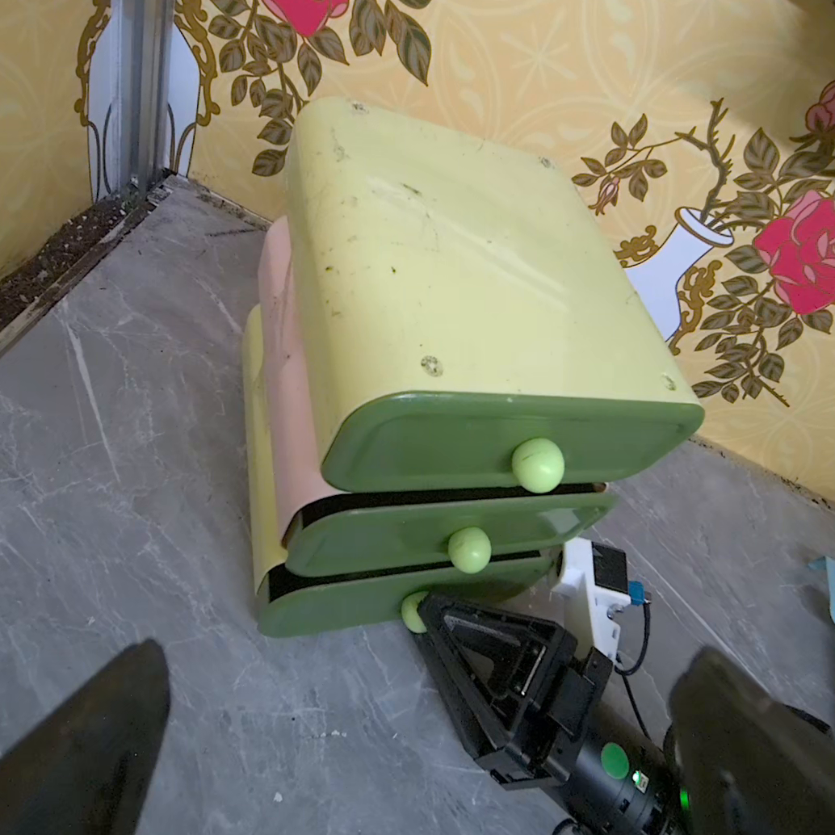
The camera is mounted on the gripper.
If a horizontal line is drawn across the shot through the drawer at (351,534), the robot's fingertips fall below it.
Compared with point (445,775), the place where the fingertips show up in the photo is higher.
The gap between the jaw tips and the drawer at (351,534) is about 17.2 centimeters.
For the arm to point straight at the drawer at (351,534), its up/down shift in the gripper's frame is 9.7 centimeters down.
